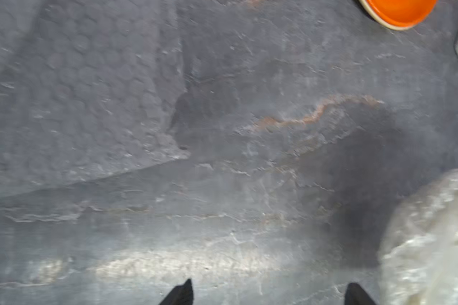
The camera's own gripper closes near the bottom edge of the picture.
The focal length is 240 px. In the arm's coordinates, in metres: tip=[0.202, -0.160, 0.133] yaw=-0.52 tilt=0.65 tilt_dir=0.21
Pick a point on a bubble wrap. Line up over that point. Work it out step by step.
Bubble wrap: pixel (442, 286)
Going straight down, the gripper lands at: (187, 220)
Offset right in the image ≈ 0.175 m
Offset up in the image ≈ -0.051 m
Image right, in the arm's axes = (cos(yaw), sin(yaw)) = (cos(-0.52), sin(-0.52)) = (0.868, -0.497)
Image up, in the arm's axes = (-sin(yaw), cos(yaw)) = (0.497, 0.868)
Move = offset right * image right + offset up * image up = 0.175 * (0.868, -0.497) + (-0.051) * (0.497, 0.868) = (0.127, -0.131) m
Goal = tip + move = (0.202, -0.160) + (0.127, -0.131) = (0.329, -0.291) m
Length of the move = sqrt(0.127^2 + (-0.131)^2) = 0.182 m
Lined up already (within 0.02 m)? 0.182 >= 0.02, so no
